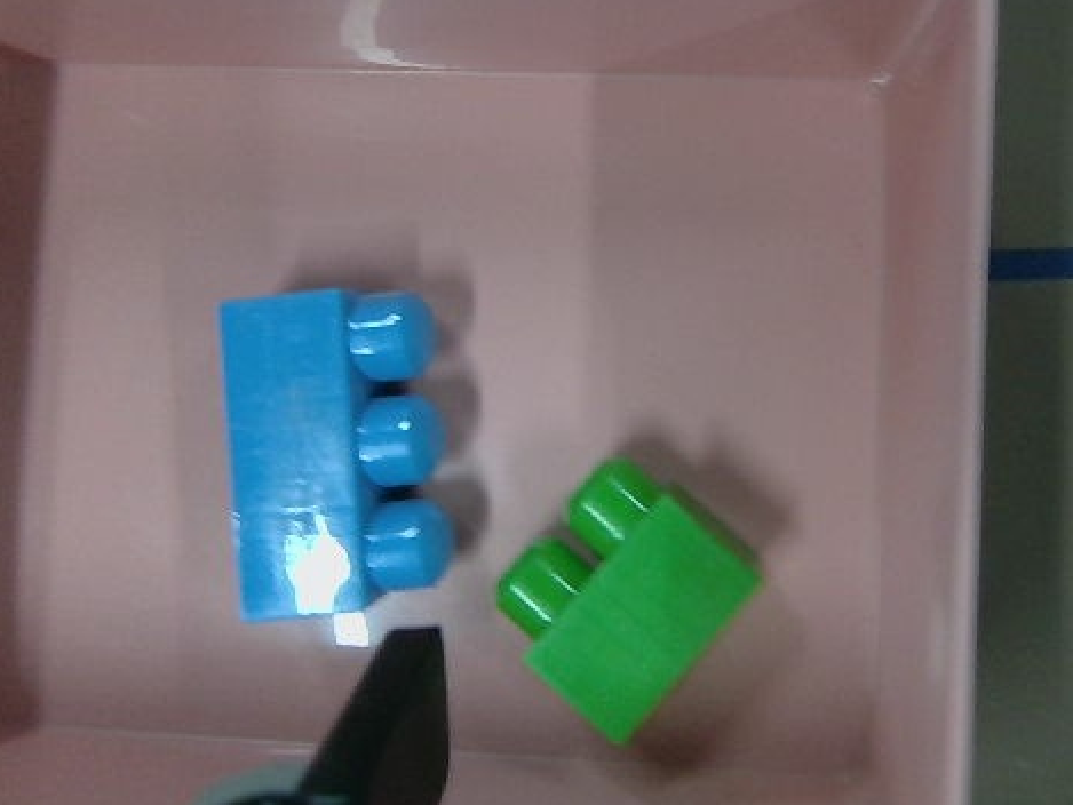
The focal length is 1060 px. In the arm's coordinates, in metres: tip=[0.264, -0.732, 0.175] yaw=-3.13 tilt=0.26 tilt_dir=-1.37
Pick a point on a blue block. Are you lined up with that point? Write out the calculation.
Blue block: pixel (330, 533)
Going straight down, the gripper lands at: (755, 529)
Offset right in the image ~ -0.123 m
Offset up in the image ~ 0.004 m
Image right, in the arm's axes = (cos(yaw), sin(yaw)) = (cos(-3.13), sin(-3.13)) = (-1.000, -0.012)
Image up, in the arm's axes = (-sin(yaw), cos(yaw)) = (0.012, -1.000)
Move = offset right * image right + offset up * image up = -0.123 * (-1.000, -0.012) + 0.004 * (0.012, -1.000) = (0.123, -0.003) m
Target = tip + move = (0.264, -0.732) + (0.123, -0.003) = (0.387, -0.735) m
Distance to move = sqrt(0.123**2 + (-0.003)**2) = 0.123 m
Lined up (within 0.02 m)? 0.123 >= 0.02, so no
